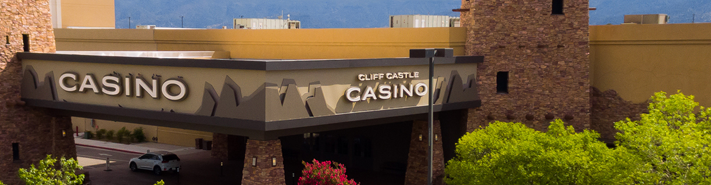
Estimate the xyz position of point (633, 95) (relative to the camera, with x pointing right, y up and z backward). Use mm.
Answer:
(14489, -169, -36350)

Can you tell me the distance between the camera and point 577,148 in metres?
22.8

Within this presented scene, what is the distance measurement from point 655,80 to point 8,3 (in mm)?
32491

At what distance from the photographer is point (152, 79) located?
101ft

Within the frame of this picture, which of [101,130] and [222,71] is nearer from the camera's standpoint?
[222,71]

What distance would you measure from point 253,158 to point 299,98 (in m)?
3.14

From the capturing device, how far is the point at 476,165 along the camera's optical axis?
2415cm

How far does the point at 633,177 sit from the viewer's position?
72.9 ft

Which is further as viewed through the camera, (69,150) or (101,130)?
(101,130)

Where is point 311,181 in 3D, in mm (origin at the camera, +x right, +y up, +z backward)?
(-1687, -3459, -27705)

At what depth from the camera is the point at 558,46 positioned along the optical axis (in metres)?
35.8

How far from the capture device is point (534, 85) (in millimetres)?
36113

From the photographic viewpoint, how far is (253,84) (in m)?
27.7

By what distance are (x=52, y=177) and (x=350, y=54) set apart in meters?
22.8

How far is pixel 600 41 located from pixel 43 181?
28.1 metres

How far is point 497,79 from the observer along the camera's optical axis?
3689 cm

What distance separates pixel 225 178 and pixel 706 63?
1033 inches

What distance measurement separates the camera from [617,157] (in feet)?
73.8

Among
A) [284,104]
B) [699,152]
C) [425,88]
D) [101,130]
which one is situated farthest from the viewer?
[101,130]

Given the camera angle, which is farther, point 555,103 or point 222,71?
point 555,103

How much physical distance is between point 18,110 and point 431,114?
23.2 metres

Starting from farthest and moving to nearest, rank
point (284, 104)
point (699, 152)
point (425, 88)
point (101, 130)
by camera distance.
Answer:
point (101, 130) → point (425, 88) → point (284, 104) → point (699, 152)

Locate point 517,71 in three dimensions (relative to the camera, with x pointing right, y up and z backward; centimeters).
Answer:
(836, 109, -3607)
